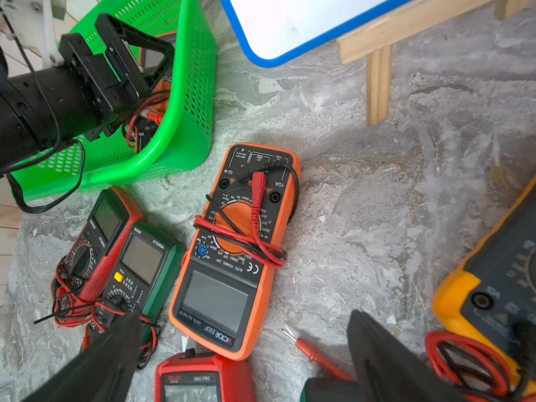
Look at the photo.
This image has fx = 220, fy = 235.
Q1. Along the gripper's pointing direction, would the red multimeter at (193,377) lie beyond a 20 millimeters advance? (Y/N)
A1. Y

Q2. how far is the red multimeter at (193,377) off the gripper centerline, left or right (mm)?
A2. 44 millimeters to the left.

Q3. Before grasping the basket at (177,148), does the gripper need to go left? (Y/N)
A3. Y

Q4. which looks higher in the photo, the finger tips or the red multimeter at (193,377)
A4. In the photo, the finger tips appear higher than the red multimeter at (193,377).

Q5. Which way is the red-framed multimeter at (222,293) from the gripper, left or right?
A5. The red-framed multimeter at (222,293)? left.

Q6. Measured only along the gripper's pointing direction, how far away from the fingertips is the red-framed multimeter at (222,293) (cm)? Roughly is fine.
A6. Approx. 8 centimeters.

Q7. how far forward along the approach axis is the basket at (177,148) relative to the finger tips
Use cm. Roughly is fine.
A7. 17 centimeters along the approach axis.

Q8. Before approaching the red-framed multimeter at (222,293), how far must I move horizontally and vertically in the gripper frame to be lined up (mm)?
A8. Go 21 millimeters to the left and 67 millimeters down.

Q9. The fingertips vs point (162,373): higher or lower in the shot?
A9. The fingertips are higher in the shot.

